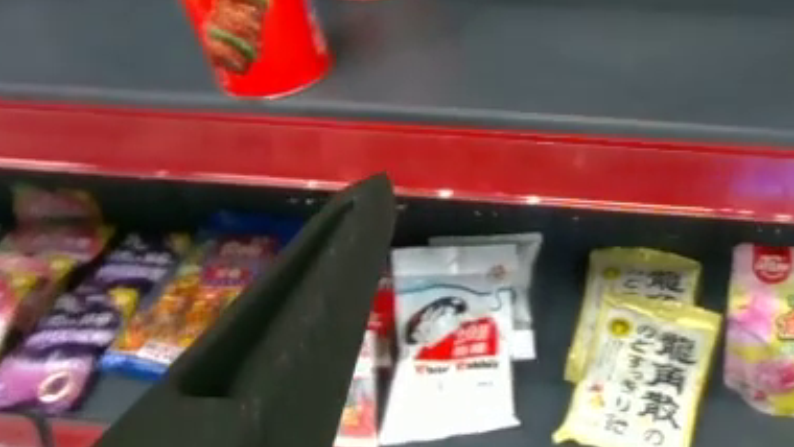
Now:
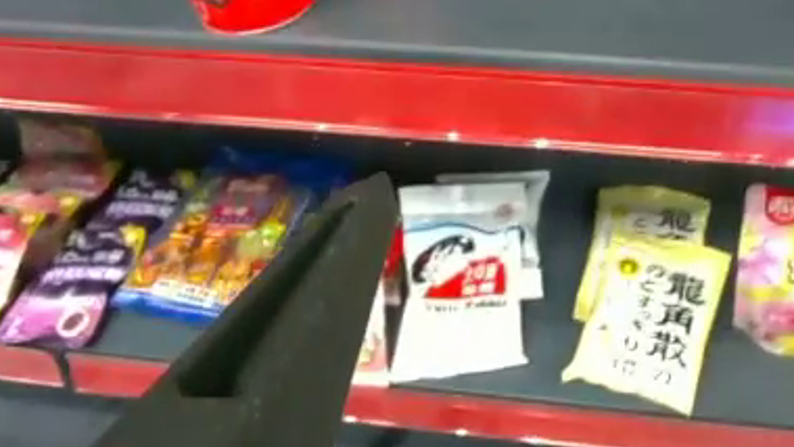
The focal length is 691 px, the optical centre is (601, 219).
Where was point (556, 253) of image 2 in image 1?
[548, 316]
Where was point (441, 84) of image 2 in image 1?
[443, 144]
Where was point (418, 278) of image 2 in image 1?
[410, 339]
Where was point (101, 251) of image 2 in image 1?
[89, 314]
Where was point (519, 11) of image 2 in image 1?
[517, 76]
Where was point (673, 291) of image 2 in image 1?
[664, 351]
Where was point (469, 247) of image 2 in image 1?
[461, 308]
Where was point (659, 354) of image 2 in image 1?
[650, 414]
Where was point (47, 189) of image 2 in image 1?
[39, 252]
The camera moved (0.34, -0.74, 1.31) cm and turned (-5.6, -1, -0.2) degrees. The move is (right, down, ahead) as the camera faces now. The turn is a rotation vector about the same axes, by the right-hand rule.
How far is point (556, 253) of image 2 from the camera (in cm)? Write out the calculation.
Same point in image 1: (548, 316)
Lens distortion: small
With the camera's turn undone = (548, 316) rotated by (5.6, 1, 0.2) degrees = (560, 248)
Disparity in y = 248 - 253 = -5 px, too small to triangulate
Depth ≈ 81.5 cm
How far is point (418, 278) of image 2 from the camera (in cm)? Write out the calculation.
Same point in image 1: (410, 339)
Lens distortion: small
With the camera's turn undone = (410, 339) rotated by (5.6, 1, 0.2) degrees = (425, 269)
Disparity in y = 269 - 278 = -9 px, too small to triangulate
Depth ≈ 74.8 cm
